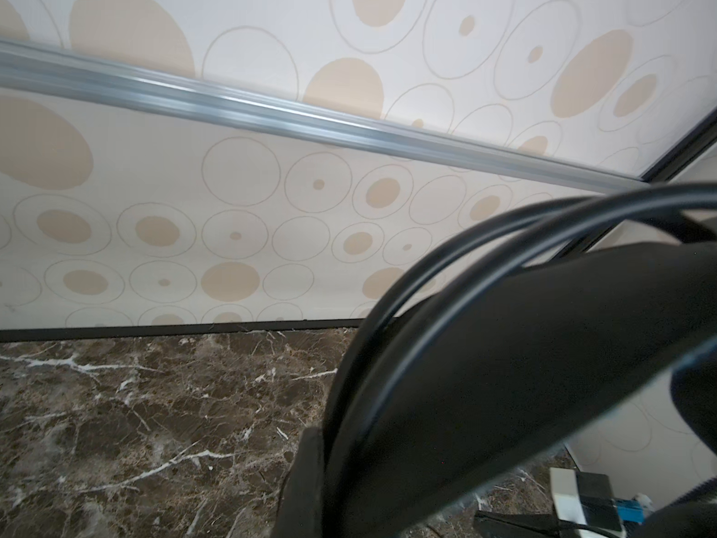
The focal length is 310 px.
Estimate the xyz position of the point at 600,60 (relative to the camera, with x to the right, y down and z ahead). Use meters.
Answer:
(0.321, -0.261, 0.442)

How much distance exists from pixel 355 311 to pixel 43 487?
58.6 cm

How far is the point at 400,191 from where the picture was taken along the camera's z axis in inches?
20.37

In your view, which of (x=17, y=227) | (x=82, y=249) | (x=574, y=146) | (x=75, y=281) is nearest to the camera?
(x=17, y=227)

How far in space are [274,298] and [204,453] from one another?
278 millimetres

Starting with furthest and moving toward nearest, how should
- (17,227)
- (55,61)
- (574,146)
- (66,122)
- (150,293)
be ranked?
(574,146), (150,293), (17,227), (66,122), (55,61)

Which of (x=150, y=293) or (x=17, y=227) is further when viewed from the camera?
(x=150, y=293)

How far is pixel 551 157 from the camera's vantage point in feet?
1.810

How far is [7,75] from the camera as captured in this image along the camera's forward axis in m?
0.236

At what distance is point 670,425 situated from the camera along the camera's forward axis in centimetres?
64.1

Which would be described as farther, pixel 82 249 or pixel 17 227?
pixel 82 249

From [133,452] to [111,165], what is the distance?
382 millimetres

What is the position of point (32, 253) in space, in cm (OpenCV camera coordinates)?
(-45.9, -2.0, 39.0)

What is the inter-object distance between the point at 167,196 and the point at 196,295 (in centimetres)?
21.6

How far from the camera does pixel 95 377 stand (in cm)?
46.1

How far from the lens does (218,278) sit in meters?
0.539

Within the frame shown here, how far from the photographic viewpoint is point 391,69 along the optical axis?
1.210 feet

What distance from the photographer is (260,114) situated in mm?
332

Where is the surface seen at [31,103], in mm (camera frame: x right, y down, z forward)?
(-331, -156, 280)

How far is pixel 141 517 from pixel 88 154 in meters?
0.443

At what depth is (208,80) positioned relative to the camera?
314mm

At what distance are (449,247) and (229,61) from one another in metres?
0.336
